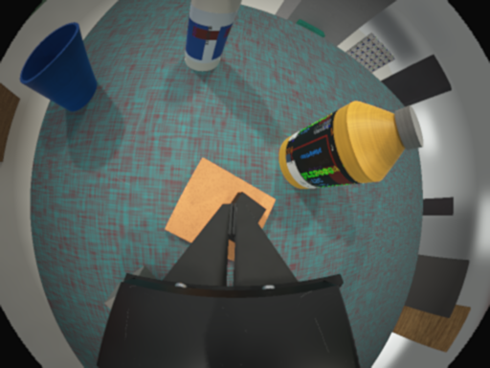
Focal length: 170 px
lateral correction for the bottle seen at (209,32) ... left
the box seen at (209,198) side relative to gripper (left/right) ... left
gripper approach offset of the bottle seen at (209,32) (m) ... 0.07
fingertips to pixel (292,50) along approach axis (m) ... 0.21
gripper lateral delta to the bottle seen at (349,147) (m; use signs: + is left) ... -0.08
pixel (122,37) forward separation from the gripper tips along the approach axis (m) ... 0.13
